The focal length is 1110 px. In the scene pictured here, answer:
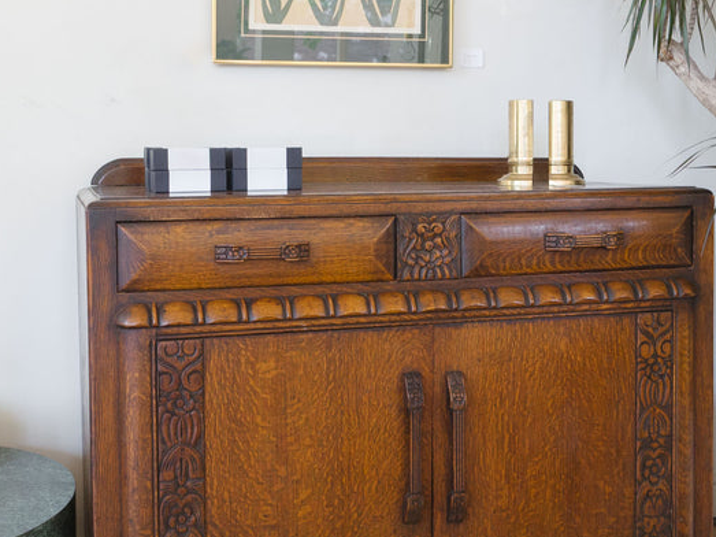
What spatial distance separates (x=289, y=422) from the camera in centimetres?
188

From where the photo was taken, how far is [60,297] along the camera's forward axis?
237 cm

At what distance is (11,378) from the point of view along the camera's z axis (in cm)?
236

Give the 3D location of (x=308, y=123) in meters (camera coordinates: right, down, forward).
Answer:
(-0.11, -0.32, 2.48)

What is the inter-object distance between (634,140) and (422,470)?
1.16 metres

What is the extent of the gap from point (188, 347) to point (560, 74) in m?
1.26

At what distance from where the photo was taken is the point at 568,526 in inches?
81.3

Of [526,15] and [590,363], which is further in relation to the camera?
[526,15]

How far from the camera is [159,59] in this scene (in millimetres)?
2369

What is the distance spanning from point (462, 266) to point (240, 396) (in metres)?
0.45

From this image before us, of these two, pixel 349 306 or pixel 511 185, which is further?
pixel 511 185

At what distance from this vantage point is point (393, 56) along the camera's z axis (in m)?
2.50

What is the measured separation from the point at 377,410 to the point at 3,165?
37.8 inches

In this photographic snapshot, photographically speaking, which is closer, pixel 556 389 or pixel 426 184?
pixel 556 389

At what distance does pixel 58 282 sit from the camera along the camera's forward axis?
7.77 ft

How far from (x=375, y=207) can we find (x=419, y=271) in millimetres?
139

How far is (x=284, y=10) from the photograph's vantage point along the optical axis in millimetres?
2402

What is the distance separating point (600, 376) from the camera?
6.76ft

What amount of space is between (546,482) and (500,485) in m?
0.10

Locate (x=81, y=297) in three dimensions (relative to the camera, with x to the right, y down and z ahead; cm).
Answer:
(-56, 6, 227)

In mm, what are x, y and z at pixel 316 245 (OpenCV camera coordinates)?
(-69, -38, 1883)
